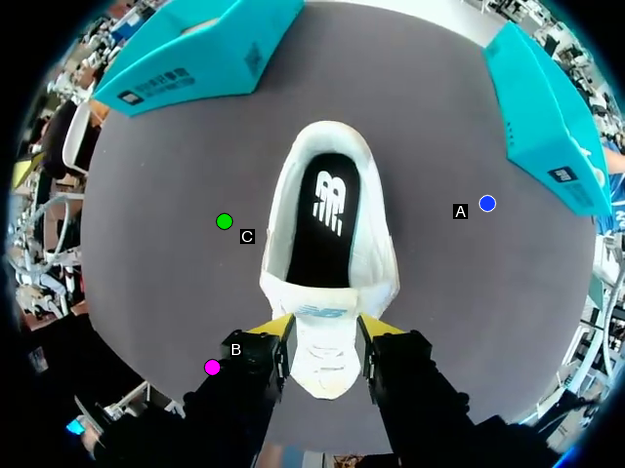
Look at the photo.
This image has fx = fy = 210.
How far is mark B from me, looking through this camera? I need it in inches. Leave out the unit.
10.0

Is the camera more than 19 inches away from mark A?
no

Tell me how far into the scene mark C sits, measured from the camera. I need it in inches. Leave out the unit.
9.5

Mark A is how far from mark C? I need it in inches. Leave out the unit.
14.4

